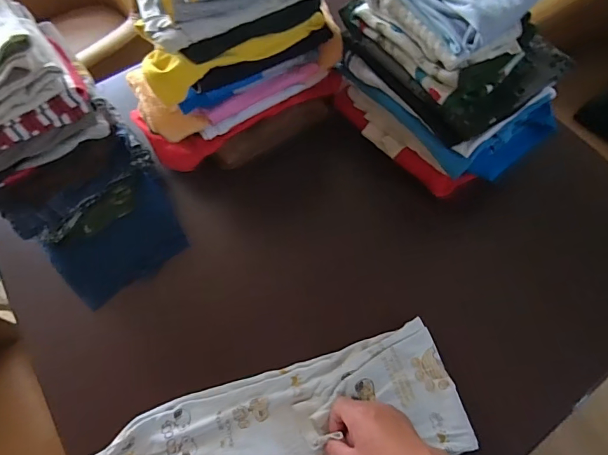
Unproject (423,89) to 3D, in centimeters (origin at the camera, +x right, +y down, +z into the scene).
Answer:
(17.3, -20.0, 58.8)

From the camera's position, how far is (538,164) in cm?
79.0

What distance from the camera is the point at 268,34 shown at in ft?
1.954

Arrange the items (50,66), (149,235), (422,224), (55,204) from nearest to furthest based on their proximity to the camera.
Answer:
(50,66) → (55,204) → (149,235) → (422,224)

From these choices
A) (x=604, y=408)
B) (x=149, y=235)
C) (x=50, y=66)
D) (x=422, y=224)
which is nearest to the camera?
(x=50, y=66)

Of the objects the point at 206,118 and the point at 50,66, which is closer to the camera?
the point at 50,66

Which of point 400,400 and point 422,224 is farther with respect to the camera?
point 422,224

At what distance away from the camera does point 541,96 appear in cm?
63.0

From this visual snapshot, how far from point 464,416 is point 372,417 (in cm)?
14.6

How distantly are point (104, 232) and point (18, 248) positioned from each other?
6.53 inches

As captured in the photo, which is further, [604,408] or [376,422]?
[604,408]

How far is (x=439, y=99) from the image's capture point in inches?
22.52

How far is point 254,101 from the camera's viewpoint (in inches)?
26.86

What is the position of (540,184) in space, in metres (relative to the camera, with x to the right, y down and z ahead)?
(0.465, -0.086, 0.806)

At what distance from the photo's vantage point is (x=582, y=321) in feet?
2.622

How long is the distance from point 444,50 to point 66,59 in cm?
56.4

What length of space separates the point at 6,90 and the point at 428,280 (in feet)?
2.583

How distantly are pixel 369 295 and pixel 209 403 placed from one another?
17.03 inches

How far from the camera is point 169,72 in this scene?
0.559m

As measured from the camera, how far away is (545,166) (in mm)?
786

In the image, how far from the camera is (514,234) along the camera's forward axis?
0.841 m

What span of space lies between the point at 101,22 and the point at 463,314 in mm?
1587

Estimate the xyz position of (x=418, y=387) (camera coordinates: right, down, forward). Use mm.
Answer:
(161, 222, 588)
